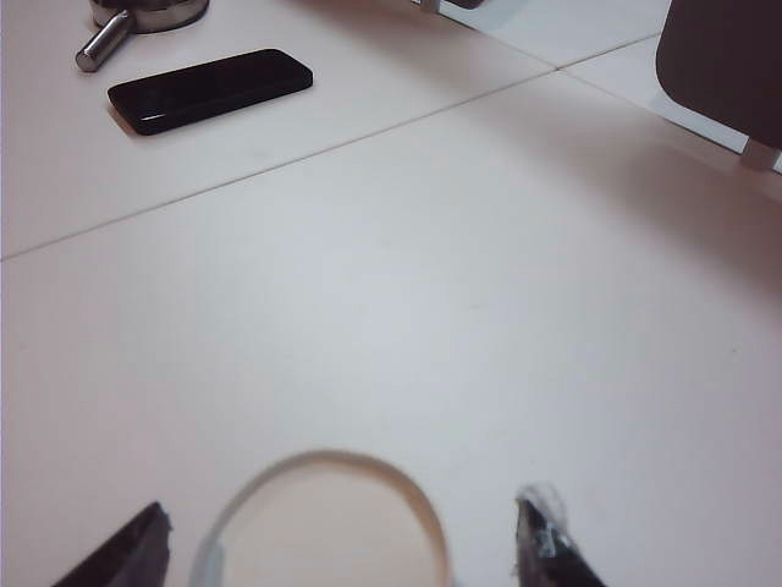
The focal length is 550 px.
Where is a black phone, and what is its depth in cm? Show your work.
Pixel: (161, 103)
Edges: (120, 113), (305, 66)
Apparent size = √((305 - 120)² + (113 - 66)²) = 191 px
Real size ≈ 16.5 cm
Distance from the camera = focal length × real size / apparent size = 550 × 16.5 / 191 = 47.5 cm
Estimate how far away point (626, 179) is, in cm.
40.7
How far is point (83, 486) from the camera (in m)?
0.237
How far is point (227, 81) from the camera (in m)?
0.491
